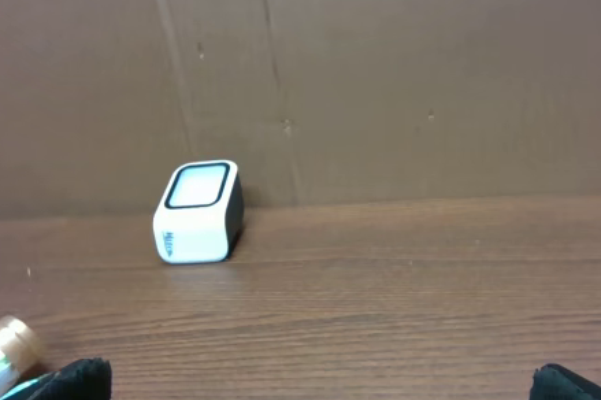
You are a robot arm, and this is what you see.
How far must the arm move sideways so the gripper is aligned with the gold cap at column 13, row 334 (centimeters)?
left by 25 cm
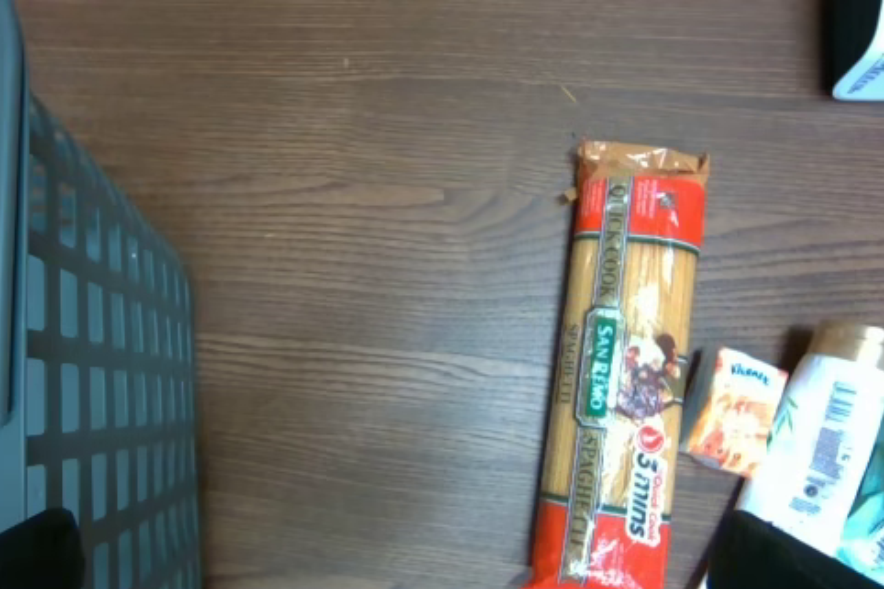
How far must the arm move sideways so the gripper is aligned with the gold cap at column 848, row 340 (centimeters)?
right by 29 cm
